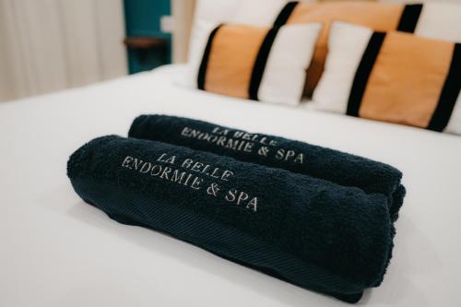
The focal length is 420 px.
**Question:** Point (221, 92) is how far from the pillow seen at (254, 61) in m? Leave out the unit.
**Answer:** 0.17

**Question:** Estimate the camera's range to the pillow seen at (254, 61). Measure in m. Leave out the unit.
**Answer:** 1.51

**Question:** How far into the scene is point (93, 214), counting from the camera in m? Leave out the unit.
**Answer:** 0.77

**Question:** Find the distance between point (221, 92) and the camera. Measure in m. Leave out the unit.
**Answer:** 1.58

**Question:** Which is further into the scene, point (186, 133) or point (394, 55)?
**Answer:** point (394, 55)

